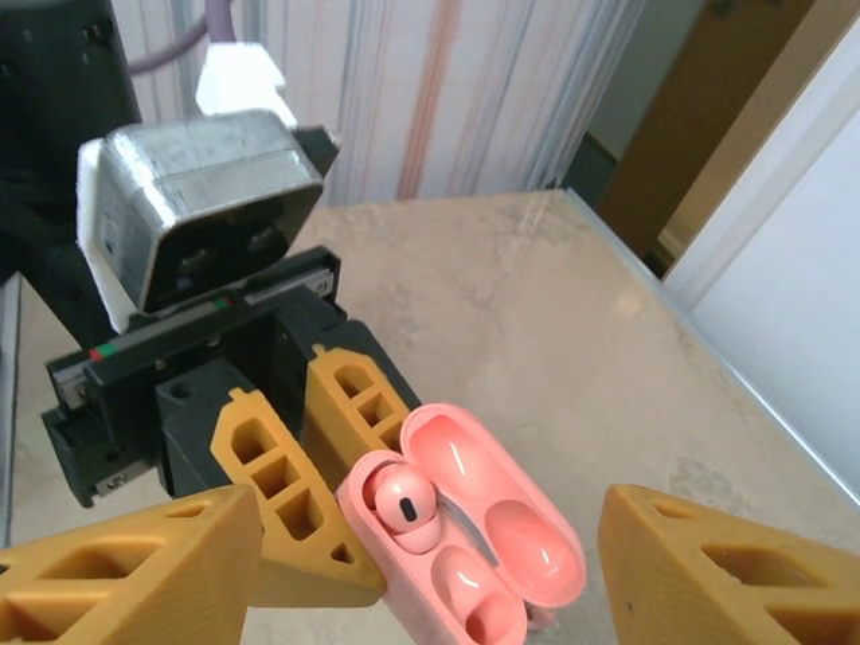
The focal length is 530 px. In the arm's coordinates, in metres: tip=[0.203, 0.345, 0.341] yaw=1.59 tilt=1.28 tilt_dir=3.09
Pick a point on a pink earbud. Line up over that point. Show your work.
Pink earbud: pixel (401, 496)
Spot straight below the gripper: (387, 626)
Error right in the picture ≈ -0.002 m
Error up in the picture ≈ 0.021 m
Picture right, in the arm's axes = (cos(yaw), sin(yaw)) = (cos(1.59), sin(1.59)) = (-0.019, 1.000)
Picture up, in the arm's axes = (-sin(yaw), cos(yaw)) = (-1.000, -0.019)
Move = error right · picture right + error up · picture up = -0.002 · (-0.019, 1.000) + 0.021 · (-1.000, -0.019) = (-0.021, -0.002) m
Goal = tip + move = (0.203, 0.345) + (-0.021, -0.002) = (0.182, 0.343) m
Distance to move = √((-0.021)² + (-0.002)²) = 0.021 m
Lined up already (within 0.02 m)? 0.021 ≥ 0.02, so no
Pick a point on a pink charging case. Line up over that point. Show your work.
Pink charging case: pixel (449, 597)
Spot straight below the gripper: (387, 626)
Error right in the picture ≈ 0.013 m
Error up in the picture ≈ 0.004 m
Picture right, in the arm's axes = (cos(yaw), sin(yaw)) = (cos(1.59), sin(1.59)) = (-0.019, 1.000)
Picture up, in the arm's axes = (-sin(yaw), cos(yaw)) = (-1.000, -0.019)
Move = error right · picture right + error up · picture up = 0.013 · (-0.019, 1.000) + 0.004 · (-1.000, -0.019) = (-0.004, 0.013) m
Goal = tip + move = (0.203, 0.345) + (-0.004, 0.013) = (0.199, 0.358) m
Distance to move = √((-0.004)² + 0.013²) = 0.014 m
Lined up already (within 0.02 m)? 0.014 < 0.02, so yes
